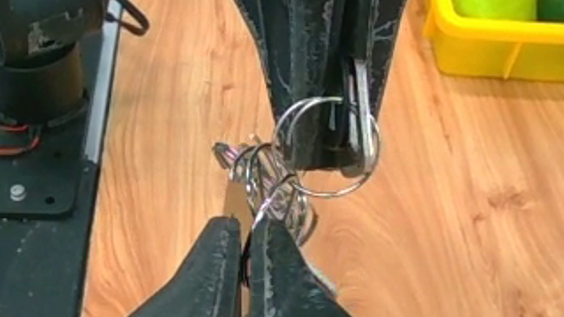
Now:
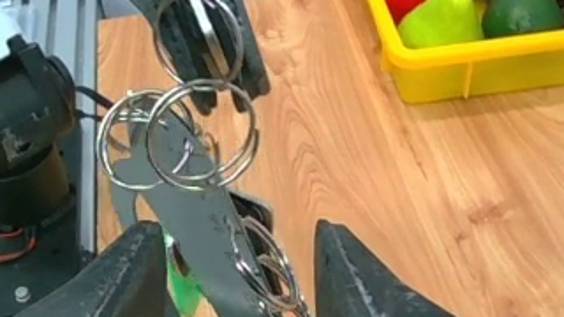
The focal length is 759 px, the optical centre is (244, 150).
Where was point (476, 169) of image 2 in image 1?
[503, 153]
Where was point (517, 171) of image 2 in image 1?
[544, 163]
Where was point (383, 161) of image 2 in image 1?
[410, 126]
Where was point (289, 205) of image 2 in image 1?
hidden
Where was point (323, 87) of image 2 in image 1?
hidden
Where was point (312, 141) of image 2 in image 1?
hidden
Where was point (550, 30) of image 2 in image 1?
out of view
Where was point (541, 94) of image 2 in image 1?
out of view
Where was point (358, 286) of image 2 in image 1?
on the gripper
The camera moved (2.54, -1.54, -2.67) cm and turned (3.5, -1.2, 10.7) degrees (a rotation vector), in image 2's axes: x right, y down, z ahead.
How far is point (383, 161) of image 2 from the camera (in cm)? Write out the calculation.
In image 1: (410, 126)
Lens distortion: small
Corrected for the turn = (410, 126) rotated by (-3.5, 1.2, -10.7) degrees = (423, 140)
Shift in x = 423 − 383 = 40 px
Pixels from centre = 423 − 244 = 179 px
Depth = (focal length × move right − pixels from centre × move ahead) / shift = (759 × 2.54 − 179 × (-2.67)) / 40 = (1927.86 − (-477.93)) / 40 = 2405.79 / 40 = 60.1 cm
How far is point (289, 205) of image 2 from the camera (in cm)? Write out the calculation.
In image 1: hidden, so can't triangulate
Depth by eye ≈ 56.9 cm
